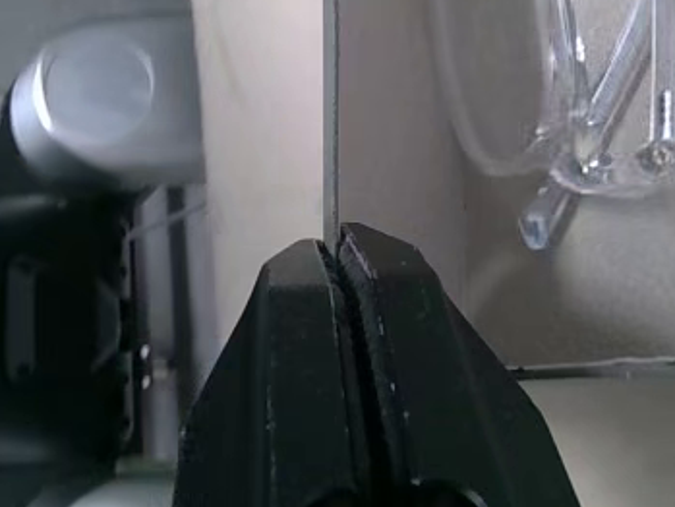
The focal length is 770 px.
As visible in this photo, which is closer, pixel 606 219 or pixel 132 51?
pixel 606 219

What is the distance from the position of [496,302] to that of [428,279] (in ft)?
0.194

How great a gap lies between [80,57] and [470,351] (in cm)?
33.6

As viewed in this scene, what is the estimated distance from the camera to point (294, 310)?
2.80 inches

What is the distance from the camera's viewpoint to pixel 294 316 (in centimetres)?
7.0

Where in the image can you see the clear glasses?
(561, 2)

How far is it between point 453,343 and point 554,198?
0.058m

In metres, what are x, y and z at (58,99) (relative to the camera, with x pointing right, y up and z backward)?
(-0.134, 0.074, -0.352)

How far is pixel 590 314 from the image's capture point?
0.115 m

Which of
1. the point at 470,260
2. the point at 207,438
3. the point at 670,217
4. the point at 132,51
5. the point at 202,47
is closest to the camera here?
the point at 207,438

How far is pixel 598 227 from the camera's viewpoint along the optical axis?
11.5 centimetres

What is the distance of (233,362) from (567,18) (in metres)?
0.089

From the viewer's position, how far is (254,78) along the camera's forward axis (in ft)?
0.546

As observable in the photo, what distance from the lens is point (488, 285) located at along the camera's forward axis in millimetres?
136

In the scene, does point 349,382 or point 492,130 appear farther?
point 492,130

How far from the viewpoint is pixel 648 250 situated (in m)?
0.109

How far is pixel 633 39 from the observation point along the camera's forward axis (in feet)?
0.385

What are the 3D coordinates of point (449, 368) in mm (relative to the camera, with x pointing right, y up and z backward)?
(9, -10, -67)
